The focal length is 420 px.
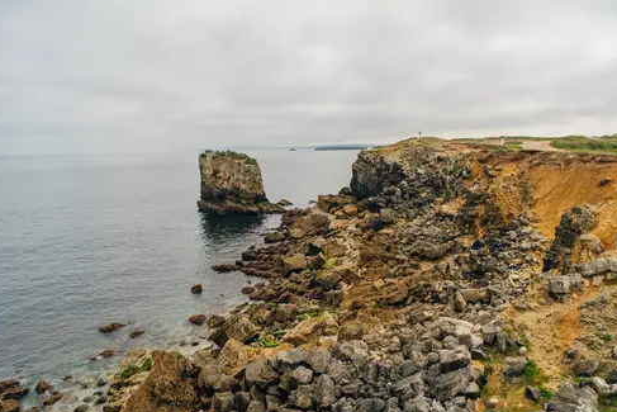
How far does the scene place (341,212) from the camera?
236 feet

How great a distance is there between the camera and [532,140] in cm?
7125

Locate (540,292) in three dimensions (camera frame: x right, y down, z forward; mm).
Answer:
(12715, 4729, 22859)

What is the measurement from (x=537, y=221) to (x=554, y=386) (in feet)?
83.5

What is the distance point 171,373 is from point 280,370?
20.1 feet

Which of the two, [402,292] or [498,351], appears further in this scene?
[402,292]

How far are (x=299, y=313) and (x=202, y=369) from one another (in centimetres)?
1466

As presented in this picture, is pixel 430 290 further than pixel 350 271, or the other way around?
pixel 350 271

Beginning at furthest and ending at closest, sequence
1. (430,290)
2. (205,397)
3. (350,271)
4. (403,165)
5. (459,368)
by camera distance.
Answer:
(403,165)
(350,271)
(430,290)
(205,397)
(459,368)

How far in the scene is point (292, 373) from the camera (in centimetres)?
2019

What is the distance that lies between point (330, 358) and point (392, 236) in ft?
109

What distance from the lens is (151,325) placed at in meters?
39.2

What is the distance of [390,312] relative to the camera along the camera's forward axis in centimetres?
3129

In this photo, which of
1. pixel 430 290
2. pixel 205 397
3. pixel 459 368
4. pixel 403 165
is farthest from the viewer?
pixel 403 165

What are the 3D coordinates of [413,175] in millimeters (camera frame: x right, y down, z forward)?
(16037, -4618, 63564)

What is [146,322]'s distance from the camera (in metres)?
39.7

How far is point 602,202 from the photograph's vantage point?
32726mm

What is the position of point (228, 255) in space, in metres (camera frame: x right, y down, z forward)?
(-11.49, 7.14, 60.43)

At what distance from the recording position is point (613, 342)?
1733cm

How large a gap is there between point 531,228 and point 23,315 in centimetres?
4797

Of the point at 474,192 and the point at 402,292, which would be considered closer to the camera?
the point at 402,292

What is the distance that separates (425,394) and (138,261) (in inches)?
1973

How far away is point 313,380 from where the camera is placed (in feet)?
65.1
